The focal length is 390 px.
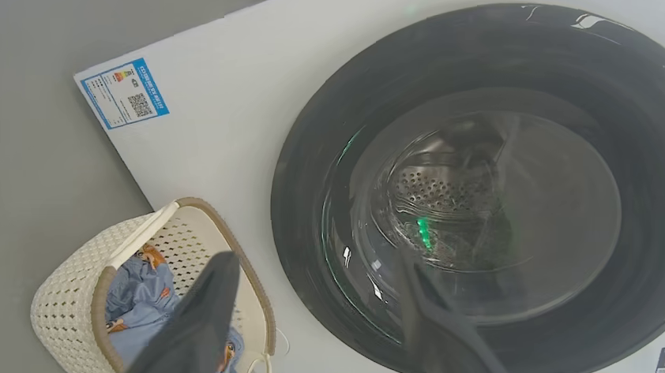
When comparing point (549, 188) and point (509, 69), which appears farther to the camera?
point (549, 188)

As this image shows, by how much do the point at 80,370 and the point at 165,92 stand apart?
304 mm

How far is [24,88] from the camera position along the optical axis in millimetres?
417

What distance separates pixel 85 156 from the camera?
481mm

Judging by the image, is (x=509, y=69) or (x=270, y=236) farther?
(x=270, y=236)

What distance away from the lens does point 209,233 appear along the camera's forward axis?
52.3cm

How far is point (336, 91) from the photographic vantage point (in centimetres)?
38.3

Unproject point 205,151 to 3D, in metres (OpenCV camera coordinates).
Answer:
(-0.155, -0.042, 0.473)

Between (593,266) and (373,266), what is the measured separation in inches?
10.25

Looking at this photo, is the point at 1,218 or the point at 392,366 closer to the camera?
the point at 1,218

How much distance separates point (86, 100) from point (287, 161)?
286mm

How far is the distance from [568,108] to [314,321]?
44.4 cm

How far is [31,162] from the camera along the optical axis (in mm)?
414

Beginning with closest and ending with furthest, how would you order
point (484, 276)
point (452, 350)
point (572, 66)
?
1. point (452, 350)
2. point (572, 66)
3. point (484, 276)

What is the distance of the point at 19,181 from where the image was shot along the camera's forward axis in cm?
39.8

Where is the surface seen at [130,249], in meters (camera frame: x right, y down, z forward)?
(-0.198, 0.062, 0.376)

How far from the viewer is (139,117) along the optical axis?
463 millimetres

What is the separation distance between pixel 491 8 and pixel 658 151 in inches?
8.16

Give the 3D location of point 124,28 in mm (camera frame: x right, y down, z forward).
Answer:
(-312, -237, 575)

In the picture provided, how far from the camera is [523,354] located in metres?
0.499

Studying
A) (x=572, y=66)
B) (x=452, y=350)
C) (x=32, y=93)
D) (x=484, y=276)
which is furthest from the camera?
(x=484, y=276)

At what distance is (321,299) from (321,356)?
0.187m

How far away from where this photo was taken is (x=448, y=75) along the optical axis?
0.370 meters
